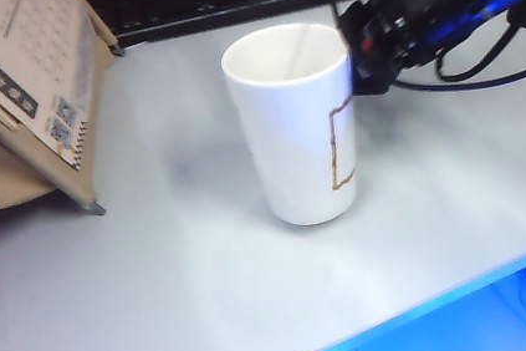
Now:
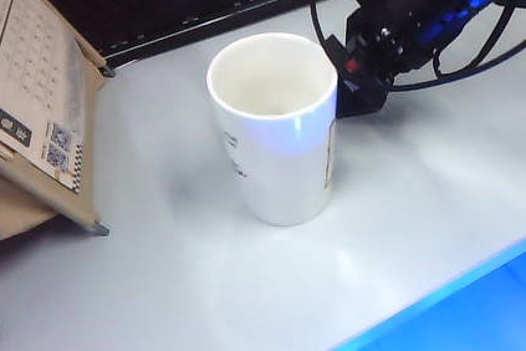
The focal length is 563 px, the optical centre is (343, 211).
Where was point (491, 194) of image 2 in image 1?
[491, 211]
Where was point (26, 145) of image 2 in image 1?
[32, 116]
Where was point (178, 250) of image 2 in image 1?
[174, 237]
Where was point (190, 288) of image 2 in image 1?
[184, 276]
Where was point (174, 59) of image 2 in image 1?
[186, 45]
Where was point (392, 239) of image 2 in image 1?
[389, 246]
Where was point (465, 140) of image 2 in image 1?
[469, 154]
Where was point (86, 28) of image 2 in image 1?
[100, 5]
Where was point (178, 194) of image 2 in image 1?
[179, 181]
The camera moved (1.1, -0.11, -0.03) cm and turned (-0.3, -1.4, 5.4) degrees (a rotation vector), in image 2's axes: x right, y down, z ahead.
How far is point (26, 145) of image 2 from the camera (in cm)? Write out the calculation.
In image 1: (32, 116)
Lens distortion: small
Without the rotation = (32, 116) rotated by (0.3, 1.4, -5.4) degrees = (42, 143)
Parallax in x = 42 - 26 = 16 px
Pixels from centre = 42 - 343 = -301 px
Depth = (focal length × move right - pixels from centre × move ahead) / parallax = (563 × 1.1 - (-301) × (-0.03)) / 16 = (619.3 - 9.03) / 16 = 610.27 / 16 = 38.1 cm
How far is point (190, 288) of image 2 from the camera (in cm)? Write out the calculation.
In image 1: (184, 276)
Lens distortion: small
Without the rotation = (184, 276) rotated by (0.3, 1.4, -5.4) degrees = (205, 287)
Parallax in x = 205 - 190 = 15 px
Pixels from centre = 205 - 343 = -138 px
Depth = (focal length × move right - pixels from centre × move ahead) / parallax = (563 × 1.1 - (-138) × (-0.03)) / 15 = (619.3 - 4.14) / 15 = 615.16 / 15 = 41.0 cm
